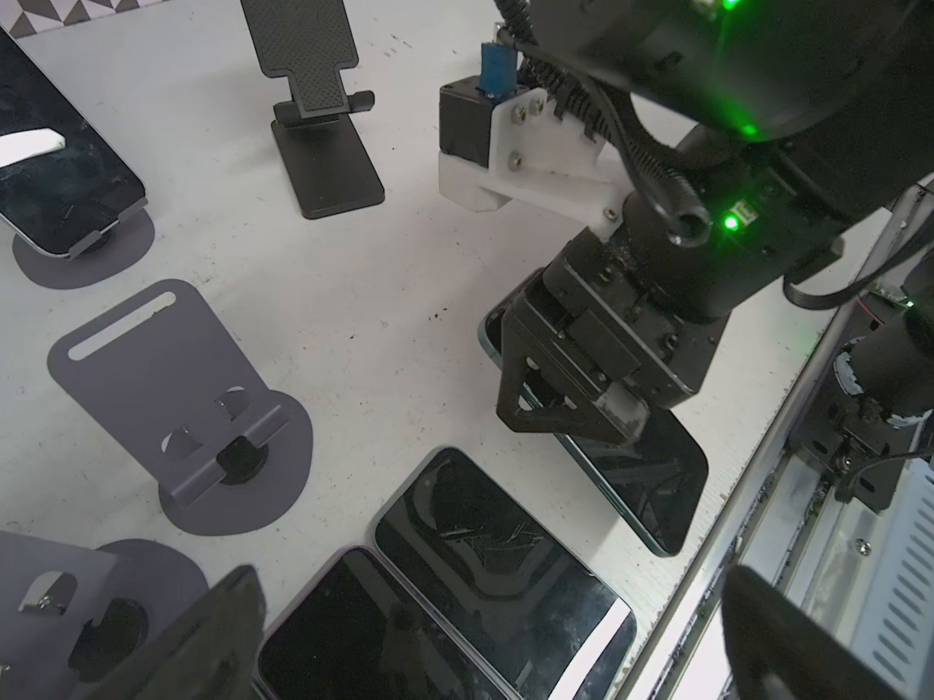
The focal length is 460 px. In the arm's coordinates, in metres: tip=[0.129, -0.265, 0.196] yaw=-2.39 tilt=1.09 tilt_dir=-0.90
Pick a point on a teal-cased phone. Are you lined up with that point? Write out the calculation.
Teal-cased phone: pixel (649, 489)
Where the gripper would land if lowered vertically: (421, 631)
Offset right in the picture ≈ 0.117 m
Offset up in the picture ≈ 0.059 m
Picture right, in the arm's axes = (cos(yaw), sin(yaw)) = (cos(-2.39), sin(-2.39)) = (-0.731, -0.683)
Picture up, in the arm's axes = (-sin(yaw), cos(yaw)) = (0.683, -0.731)
Move = offset right * picture right + offset up * picture up = 0.117 * (-0.731, -0.683) + 0.059 * (0.683, -0.731) = (-0.045, -0.123) m
Target = tip + move = (0.129, -0.265) + (-0.045, -0.123) = (0.084, -0.388) m
Length of the move = sqrt((-0.045)^2 + (-0.123)^2) = 0.131 m
Lined up (within 0.02 m)? 0.131 >= 0.02, so no
